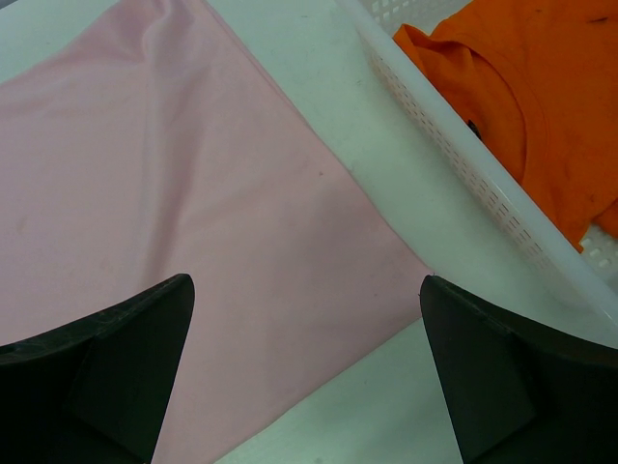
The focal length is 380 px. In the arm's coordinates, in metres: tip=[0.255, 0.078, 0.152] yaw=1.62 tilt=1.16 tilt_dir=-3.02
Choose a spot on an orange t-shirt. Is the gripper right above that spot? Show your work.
Orange t-shirt: pixel (524, 68)
Spot straight below the gripper: (333, 310)
Gap right in the image ~ 0.166 m
Gap up in the image ~ 0.198 m
Image right, in the arm's axes = (cos(yaw), sin(yaw)) = (cos(1.62), sin(1.62)) = (-0.049, 0.999)
Image up, in the arm's axes = (-sin(yaw), cos(yaw)) = (-0.999, -0.049)
Move = gap right * image right + gap up * image up = 0.166 * (-0.049, 0.999) + 0.198 * (-0.999, -0.049) = (-0.206, 0.156) m
Goal = tip + move = (0.255, 0.078) + (-0.206, 0.156) = (0.049, 0.234) m
Distance to move = sqrt((-0.206)**2 + 0.156**2) = 0.258 m
Lined up (within 0.02 m)? 0.258 >= 0.02, so no
